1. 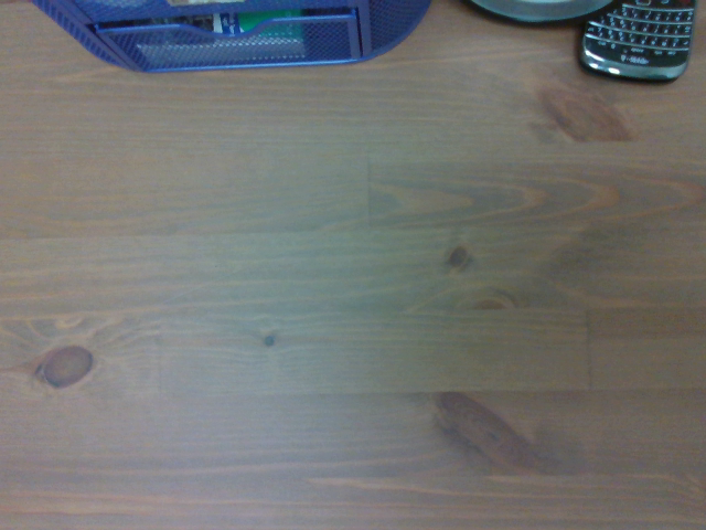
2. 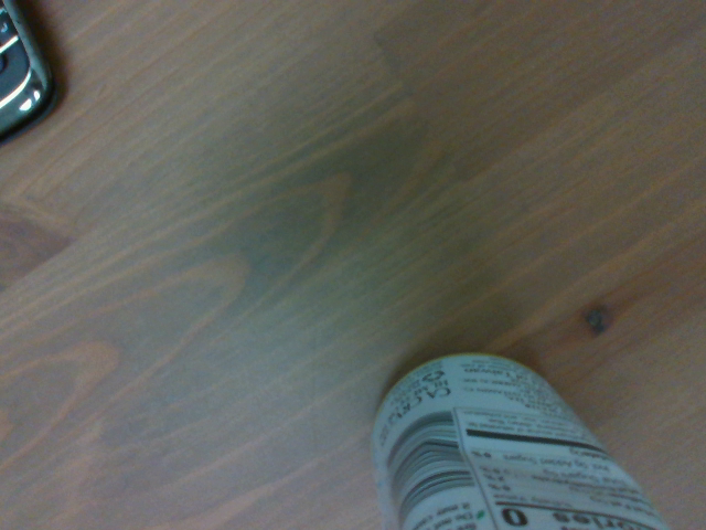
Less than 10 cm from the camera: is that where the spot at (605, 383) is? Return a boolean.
false
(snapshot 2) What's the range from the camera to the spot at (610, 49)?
I'd estimate 19.3 cm.
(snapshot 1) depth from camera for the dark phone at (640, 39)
Roughly 36.9 cm.
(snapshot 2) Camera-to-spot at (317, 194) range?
Roughly 20.1 cm from the viewpoint.
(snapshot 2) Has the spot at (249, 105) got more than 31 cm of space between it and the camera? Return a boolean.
false
